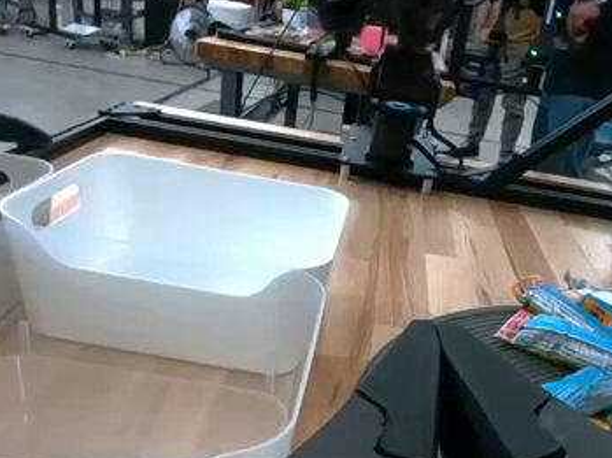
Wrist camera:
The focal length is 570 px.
### Scanning the image from left to right, would you reach the blue wrapper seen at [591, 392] before or after the gripper?
after

### If an object sitting exactly at the photo's centre swapped places with the blue wrapper, which way would that object move, right or left?
right

